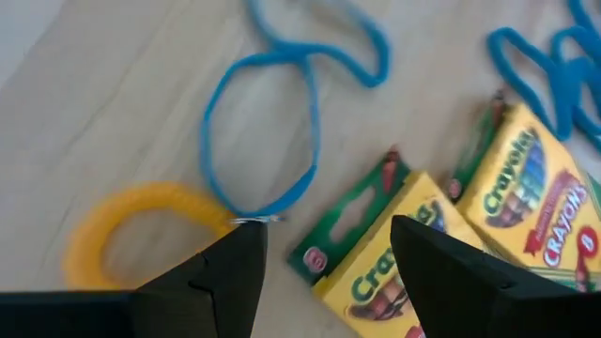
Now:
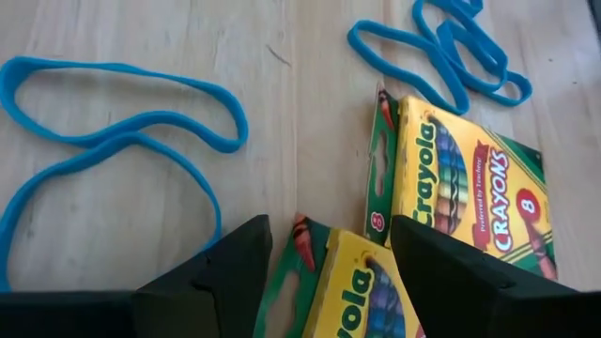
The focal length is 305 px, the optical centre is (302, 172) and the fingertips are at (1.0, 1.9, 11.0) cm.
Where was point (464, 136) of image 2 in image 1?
[555, 158]
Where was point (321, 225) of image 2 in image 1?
[405, 166]
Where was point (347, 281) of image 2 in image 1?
[414, 209]
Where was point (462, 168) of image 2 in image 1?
[541, 182]
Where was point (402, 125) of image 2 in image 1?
[505, 124]
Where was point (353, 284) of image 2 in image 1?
[417, 214]
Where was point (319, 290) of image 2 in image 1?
[390, 211]
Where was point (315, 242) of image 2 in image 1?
[397, 174]
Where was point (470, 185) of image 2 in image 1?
[543, 198]
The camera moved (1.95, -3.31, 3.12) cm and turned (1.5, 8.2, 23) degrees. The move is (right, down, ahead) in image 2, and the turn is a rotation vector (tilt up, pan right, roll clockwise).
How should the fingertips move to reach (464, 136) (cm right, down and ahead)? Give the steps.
In image 1: (555, 158)
Lens distortion: small
With the camera's turn undone = (555, 158) rotated by (-1.5, -8.2, -23) degrees = (468, 87)
Parallax in y = 87 − 136 = -49 px
Pixels from centre = 87 − 172 = -85 px
Depth = (focal length × move down − pixels from centre × move ahead) / parallax = (305 × (-3.31) − (-85) × 3.12) / (-49) = (-1009.55 − (-265.2)) / (-49) = -744.35 / (-49) = 15.2 cm
Right of the camera = (x − centre x) × depth / focal length = (464 − 302) × 15.2 / 305 = 8.1 cm
Down from the camera = (y − centre y) × depth / focal length = (136 − 172) × 15.2 / 305 = -1.8 cm
Offset = (right, down, depth) − fingertips = (8.1, -1.8, 15.2) − (1.0, 1.9, 11.0) = (7.1, -3.7, 4.2) cm
Is that point where the fingertips would close? no
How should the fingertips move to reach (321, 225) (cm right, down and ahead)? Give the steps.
In image 1: (405, 166)
Lens distortion: small
With the camera's turn undone = (405, 166) rotated by (-1.5, -8.2, -23) degrees = (351, 144)
Parallax in y = 144 − 225 = -81 px
Pixels from centre = 144 − 172 = -28 px
Depth = (focal length × move down − pixels from centre × move ahead) / parallax = (305 × (-3.31) − (-28) × 3.12) / (-81) = (-1009.55 − (-87.36)) / (-81) = -922.19 / (-81) = 11.4 cm
Right of the camera = (x − centre x) × depth / focal length = (321 − 302) × 11.4 / 305 = 0.7 cm
Down from the camera = (y − centre y) × depth / focal length = (225 − 172) × 11.4 / 305 = 2.0 cm
Offset = (right, down, depth) − fingertips = (0.7, 2.0, 11.4) − (1.0, 1.9, 11.0) = (-0.3, 0.1, 0.4) cm
Is that point where the fingertips would close? yes
